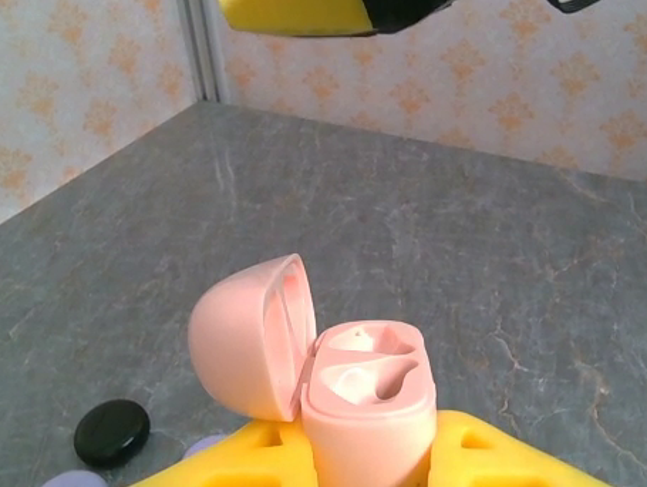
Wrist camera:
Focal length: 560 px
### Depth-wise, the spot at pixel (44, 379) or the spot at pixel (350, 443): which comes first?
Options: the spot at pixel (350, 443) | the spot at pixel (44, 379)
the spot at pixel (350, 443)

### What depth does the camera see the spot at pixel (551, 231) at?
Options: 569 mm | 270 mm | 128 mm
569 mm

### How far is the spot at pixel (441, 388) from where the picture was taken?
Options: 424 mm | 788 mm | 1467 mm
424 mm

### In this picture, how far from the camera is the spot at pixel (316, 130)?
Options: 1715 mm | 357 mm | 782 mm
782 mm

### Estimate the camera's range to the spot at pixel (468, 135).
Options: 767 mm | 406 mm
767 mm

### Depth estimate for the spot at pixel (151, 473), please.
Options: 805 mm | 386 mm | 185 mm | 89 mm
386 mm

